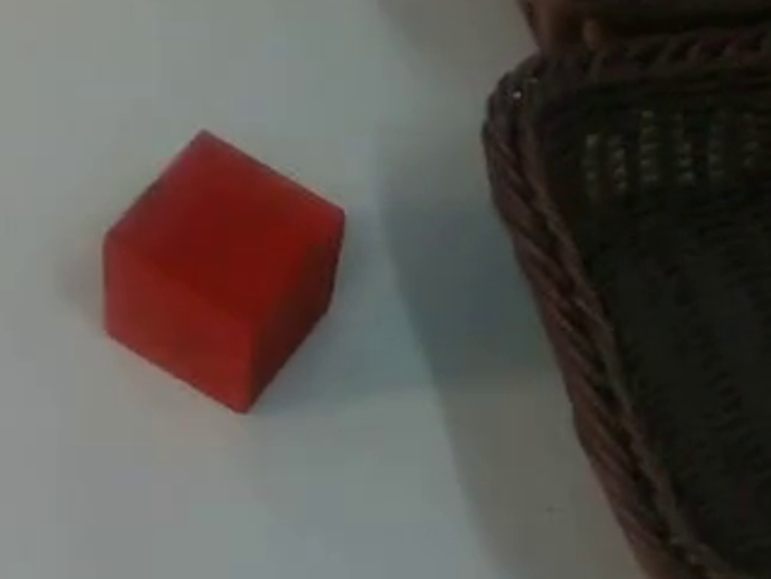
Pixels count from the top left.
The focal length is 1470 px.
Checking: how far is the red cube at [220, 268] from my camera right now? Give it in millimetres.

about 401 mm

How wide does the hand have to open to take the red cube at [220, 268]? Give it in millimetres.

about 67 mm

